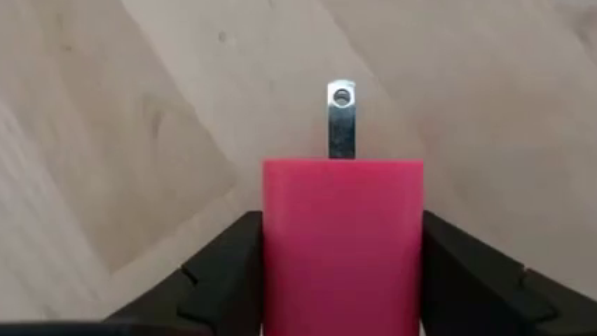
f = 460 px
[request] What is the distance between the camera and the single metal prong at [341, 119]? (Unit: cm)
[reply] It's 10 centimeters away.
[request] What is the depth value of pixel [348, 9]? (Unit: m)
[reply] Depth: 0.12 meters.
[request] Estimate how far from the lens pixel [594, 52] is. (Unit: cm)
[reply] Looks like 12 centimeters.
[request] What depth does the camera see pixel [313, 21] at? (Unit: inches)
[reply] Somewhere near 5 inches.
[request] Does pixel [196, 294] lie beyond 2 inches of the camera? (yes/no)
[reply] Yes.
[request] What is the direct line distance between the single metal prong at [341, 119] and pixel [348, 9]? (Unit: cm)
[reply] The distance is about 4 centimeters.
